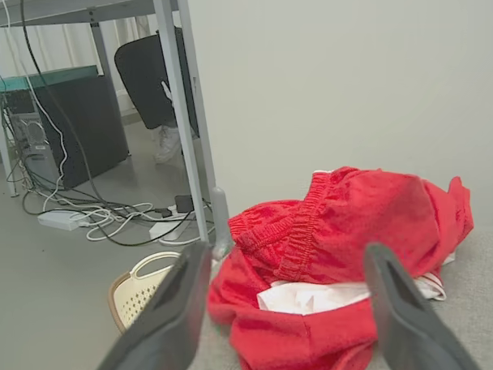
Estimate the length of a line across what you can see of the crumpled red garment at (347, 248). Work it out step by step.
Physical span ≈ 17.6 cm
Opposite edges: (237, 355), (420, 178)
Apparent span = √((420 - 237)² + (355 - 178)²) = 255 px
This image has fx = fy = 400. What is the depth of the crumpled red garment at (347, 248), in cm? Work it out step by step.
Distance from the camera = focal length × physical span / apparent span = 400 × 17.6 / 255 = 27.6 cm
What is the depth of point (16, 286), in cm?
116.1
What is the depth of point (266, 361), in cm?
25.8
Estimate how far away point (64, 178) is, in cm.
176.4
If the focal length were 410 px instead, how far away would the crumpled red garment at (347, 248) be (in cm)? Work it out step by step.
Distance from the camera = focal length × physical span / apparent span = 410 × 17.6 / 255 = 28.3 cm
